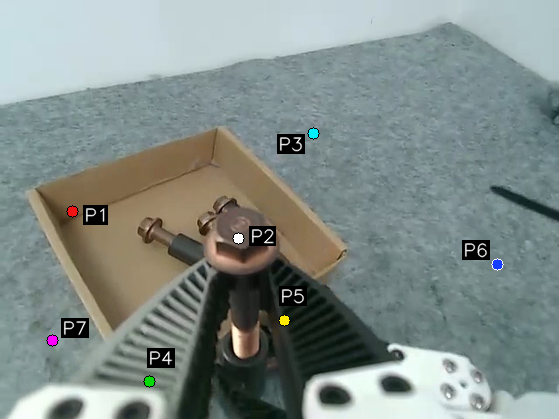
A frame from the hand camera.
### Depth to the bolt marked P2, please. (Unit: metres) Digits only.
0.10

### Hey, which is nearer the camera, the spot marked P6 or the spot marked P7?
spot marked P7

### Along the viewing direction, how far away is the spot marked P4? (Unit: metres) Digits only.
0.08

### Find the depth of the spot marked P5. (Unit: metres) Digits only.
0.10

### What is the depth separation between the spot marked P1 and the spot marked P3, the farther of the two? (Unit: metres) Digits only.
0.13

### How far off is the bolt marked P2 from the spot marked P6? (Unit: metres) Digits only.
0.32

